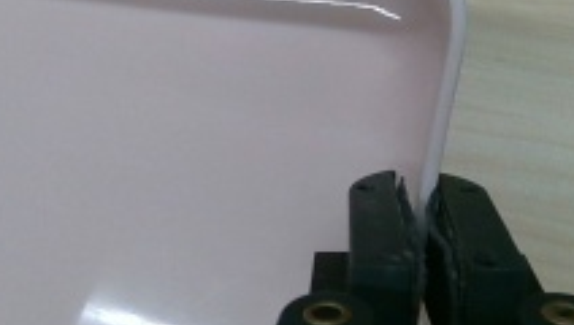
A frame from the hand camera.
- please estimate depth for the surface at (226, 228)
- Approximately 18.1 centimeters
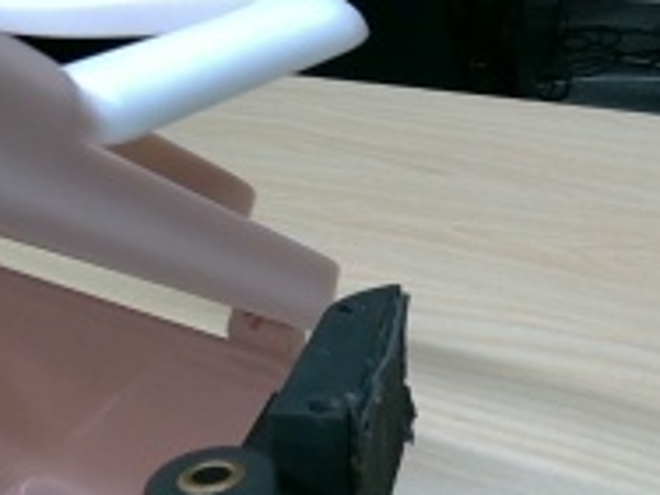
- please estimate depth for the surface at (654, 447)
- Approximately 28.7 centimeters
